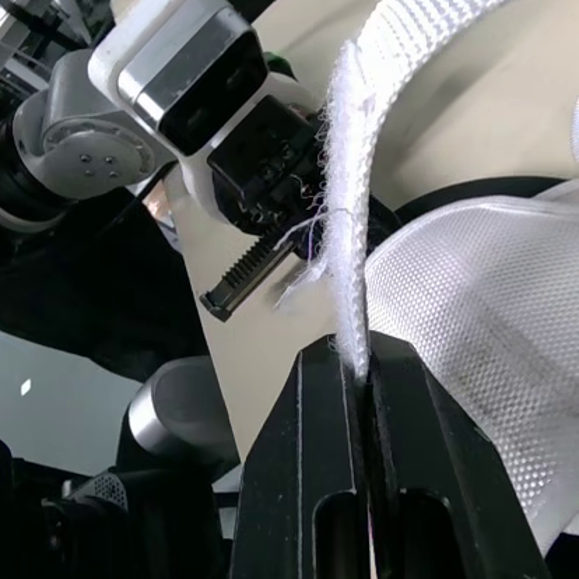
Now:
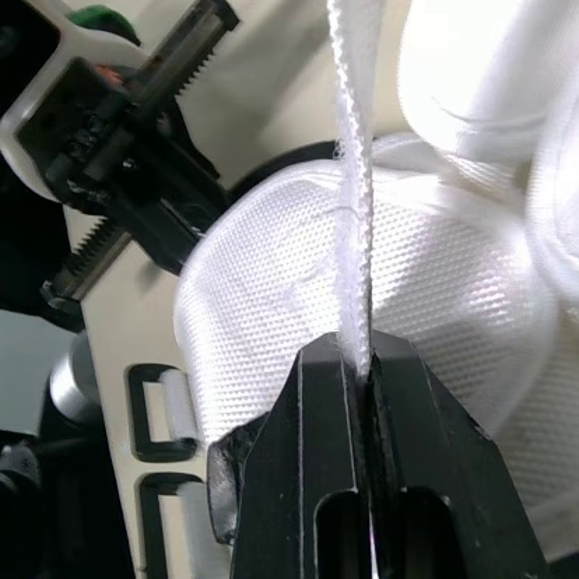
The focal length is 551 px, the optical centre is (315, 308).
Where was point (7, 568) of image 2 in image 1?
out of view
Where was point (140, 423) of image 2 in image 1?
hidden
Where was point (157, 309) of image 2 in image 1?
[293, 330]
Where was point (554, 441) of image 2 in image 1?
out of view
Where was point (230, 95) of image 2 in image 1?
hidden
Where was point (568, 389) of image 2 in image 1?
out of view
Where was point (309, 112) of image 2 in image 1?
[450, 154]
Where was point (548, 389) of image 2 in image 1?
out of view
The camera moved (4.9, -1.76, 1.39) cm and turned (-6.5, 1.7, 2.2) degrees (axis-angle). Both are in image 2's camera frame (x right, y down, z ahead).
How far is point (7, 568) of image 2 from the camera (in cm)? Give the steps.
Same point in image 1: out of view, so can't triangulate
Estimated depth ≈ 31.7 cm
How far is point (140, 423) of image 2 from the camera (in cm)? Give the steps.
Same point in image 1: hidden, so can't triangulate
Estimated depth ≈ 16.8 cm
